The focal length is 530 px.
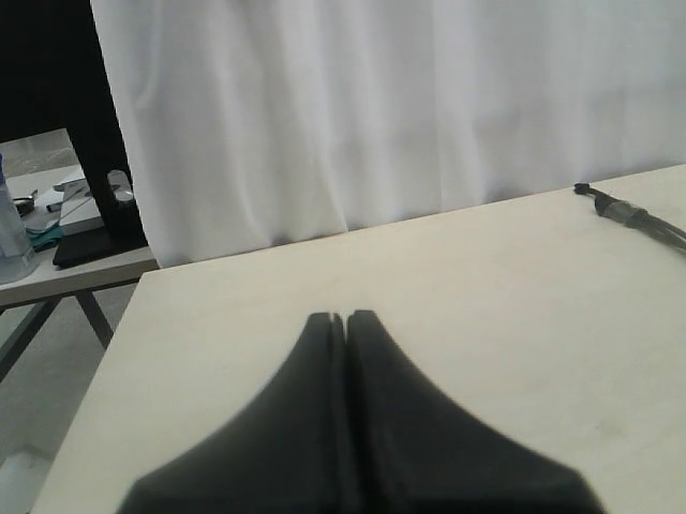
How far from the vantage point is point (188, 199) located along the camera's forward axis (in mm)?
666

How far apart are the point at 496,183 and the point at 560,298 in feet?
0.837

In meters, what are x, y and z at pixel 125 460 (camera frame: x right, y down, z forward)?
(-0.162, 0.172, 0.401)

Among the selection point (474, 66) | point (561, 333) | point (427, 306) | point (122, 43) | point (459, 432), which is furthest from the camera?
point (474, 66)

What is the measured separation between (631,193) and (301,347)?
27.41 inches

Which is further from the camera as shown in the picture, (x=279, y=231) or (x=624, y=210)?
(x=279, y=231)

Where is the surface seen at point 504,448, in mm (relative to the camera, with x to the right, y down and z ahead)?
(19, 25, 63)

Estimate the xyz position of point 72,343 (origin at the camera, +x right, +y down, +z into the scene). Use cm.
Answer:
(-58.5, 24.0, 115.9)

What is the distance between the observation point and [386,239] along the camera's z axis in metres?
0.673

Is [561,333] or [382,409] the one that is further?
[561,333]

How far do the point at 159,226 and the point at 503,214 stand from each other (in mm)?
442

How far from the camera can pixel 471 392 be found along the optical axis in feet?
1.334

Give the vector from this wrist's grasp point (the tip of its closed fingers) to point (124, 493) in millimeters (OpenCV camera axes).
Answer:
(-153, 150, 253)

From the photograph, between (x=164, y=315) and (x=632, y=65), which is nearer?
(x=164, y=315)

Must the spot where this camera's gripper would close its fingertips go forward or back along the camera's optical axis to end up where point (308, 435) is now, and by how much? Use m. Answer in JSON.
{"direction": "back", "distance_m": 0.052}

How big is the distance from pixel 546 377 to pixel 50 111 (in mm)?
702

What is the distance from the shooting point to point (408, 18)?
0.614 meters

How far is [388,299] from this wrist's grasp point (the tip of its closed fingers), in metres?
0.430

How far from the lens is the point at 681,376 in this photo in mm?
387

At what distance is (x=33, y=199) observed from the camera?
1036mm

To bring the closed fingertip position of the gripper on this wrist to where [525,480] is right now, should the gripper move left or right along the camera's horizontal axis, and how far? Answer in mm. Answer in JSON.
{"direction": "right", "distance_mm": 17}

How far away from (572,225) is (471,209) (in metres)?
0.134

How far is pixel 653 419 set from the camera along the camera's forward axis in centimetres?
35.7

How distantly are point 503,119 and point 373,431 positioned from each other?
668mm

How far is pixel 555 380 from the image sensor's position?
1.324 ft

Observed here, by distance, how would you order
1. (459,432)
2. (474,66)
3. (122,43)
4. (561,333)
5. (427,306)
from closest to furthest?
(459,432)
(561,333)
(427,306)
(122,43)
(474,66)

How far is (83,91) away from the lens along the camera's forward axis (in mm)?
710
